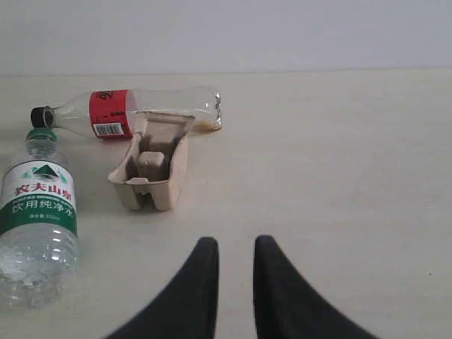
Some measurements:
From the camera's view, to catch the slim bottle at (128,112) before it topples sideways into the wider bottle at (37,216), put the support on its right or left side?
left
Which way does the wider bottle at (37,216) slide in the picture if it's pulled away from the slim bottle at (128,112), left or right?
left
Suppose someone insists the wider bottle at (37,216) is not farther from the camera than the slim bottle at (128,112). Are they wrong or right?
right
